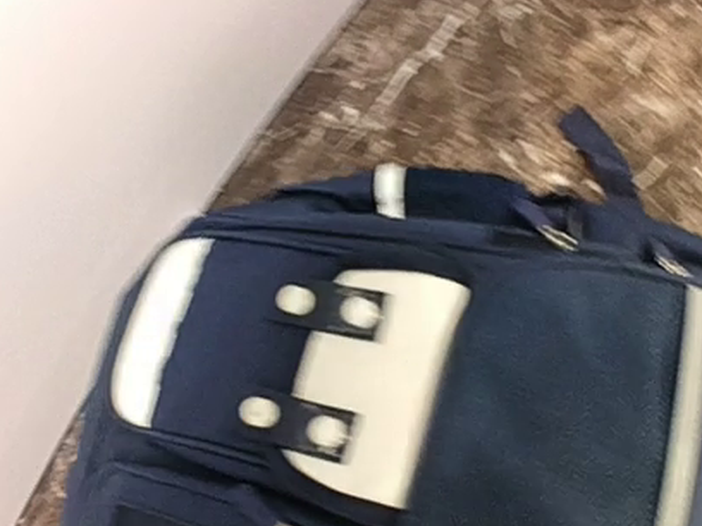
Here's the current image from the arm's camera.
point [530, 141] depth (from camera) (meters):
0.415
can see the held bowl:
false
front-most of point [191, 286], point [195, 19]:
point [191, 286]
student bag pixel:
[517, 416]
